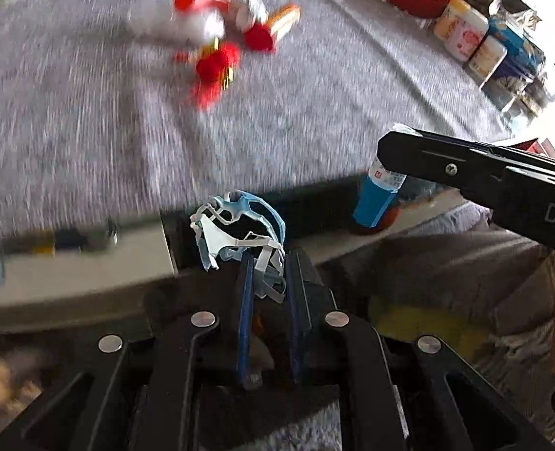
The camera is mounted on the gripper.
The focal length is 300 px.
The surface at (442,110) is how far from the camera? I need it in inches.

11.6 inches

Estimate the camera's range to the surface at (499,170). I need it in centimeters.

7.9 centimeters

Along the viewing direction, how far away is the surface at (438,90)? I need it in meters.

0.323 meters

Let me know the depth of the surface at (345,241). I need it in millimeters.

558 millimeters

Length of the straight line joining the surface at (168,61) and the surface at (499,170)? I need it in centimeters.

24.9 centimeters

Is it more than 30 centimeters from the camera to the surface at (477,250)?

Yes

